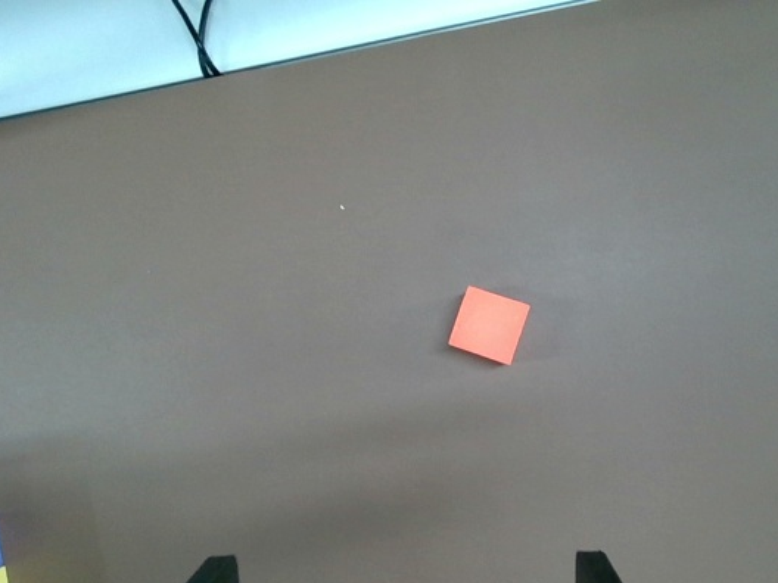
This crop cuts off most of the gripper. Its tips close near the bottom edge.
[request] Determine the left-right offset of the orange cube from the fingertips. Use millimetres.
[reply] Right by 56 millimetres.
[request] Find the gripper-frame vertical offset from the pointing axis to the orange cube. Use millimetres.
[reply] Up by 45 millimetres.
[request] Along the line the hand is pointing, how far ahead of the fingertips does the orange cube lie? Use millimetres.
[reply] 383 millimetres.
